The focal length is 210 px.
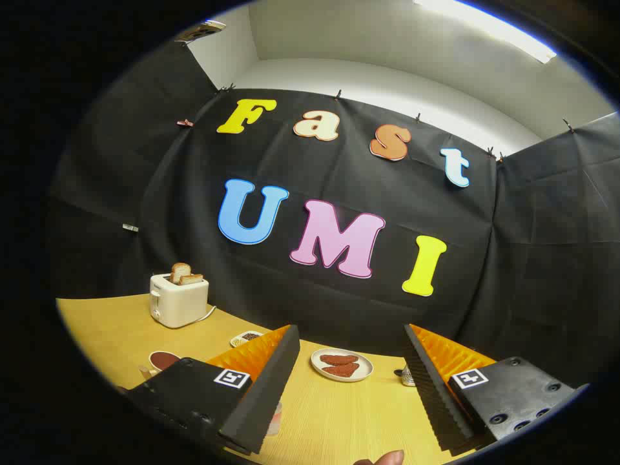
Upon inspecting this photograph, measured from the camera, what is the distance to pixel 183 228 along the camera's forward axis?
3.279 ft

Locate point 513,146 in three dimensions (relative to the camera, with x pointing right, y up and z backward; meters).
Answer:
(1.375, 0.759, -0.839)

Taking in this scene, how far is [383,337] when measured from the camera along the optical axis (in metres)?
0.747

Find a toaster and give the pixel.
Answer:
[177, 301]

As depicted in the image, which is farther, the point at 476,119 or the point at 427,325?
the point at 476,119

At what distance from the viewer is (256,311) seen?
85.6 cm

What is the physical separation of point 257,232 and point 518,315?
46.43 inches

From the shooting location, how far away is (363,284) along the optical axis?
79.8cm

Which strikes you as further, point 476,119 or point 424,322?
point 476,119

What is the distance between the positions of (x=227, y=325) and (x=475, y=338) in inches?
40.27

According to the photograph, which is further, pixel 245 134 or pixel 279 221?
pixel 245 134

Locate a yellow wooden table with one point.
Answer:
[337,413]

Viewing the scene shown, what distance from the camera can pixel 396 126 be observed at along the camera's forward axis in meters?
0.920

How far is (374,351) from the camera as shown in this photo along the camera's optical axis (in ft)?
2.437

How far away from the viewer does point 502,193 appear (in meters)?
0.728

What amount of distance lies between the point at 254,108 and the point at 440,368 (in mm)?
1455

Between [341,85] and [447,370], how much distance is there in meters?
1.603

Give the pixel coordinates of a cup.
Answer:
(159,361)

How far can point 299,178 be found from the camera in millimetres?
926

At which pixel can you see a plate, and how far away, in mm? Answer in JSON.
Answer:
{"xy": [341, 365], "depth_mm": 521}

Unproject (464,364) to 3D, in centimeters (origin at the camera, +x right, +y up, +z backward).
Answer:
(7.1, -7.6, -6.3)
